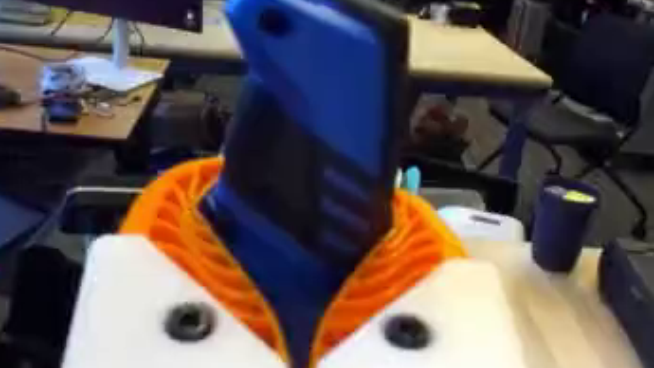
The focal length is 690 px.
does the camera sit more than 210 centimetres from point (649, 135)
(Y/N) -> Y
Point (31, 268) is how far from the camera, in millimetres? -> 318 millimetres
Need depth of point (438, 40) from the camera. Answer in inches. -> 93.1 inches
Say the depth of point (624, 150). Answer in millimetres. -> 3439 millimetres
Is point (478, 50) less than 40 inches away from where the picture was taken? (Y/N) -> N
